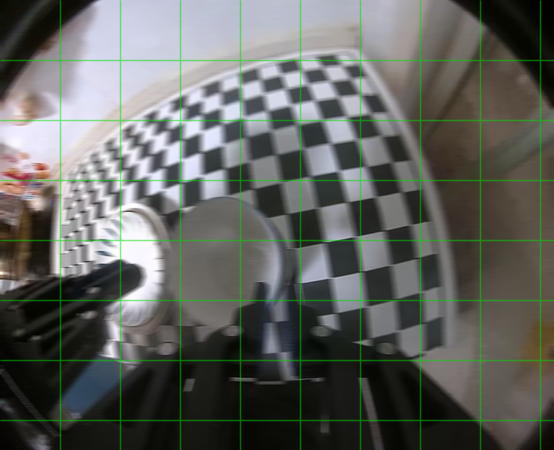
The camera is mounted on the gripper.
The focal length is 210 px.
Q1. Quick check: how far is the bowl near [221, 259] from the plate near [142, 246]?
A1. About 19.6 cm

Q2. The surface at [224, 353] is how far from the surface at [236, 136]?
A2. About 30.8 cm

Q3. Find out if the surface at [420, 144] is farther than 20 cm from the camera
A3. Yes

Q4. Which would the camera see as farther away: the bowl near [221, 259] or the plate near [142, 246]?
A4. The plate

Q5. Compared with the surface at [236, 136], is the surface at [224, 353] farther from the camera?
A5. No

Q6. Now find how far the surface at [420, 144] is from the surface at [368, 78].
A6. About 19.8 cm

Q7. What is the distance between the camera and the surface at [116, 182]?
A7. About 35.0 cm

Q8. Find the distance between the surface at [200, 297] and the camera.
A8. About 17.0 cm

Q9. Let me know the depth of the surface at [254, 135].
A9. About 29.4 cm

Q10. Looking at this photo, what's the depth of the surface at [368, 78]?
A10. About 27.0 cm

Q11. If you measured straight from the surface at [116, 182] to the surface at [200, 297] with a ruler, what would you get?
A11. About 36.9 cm

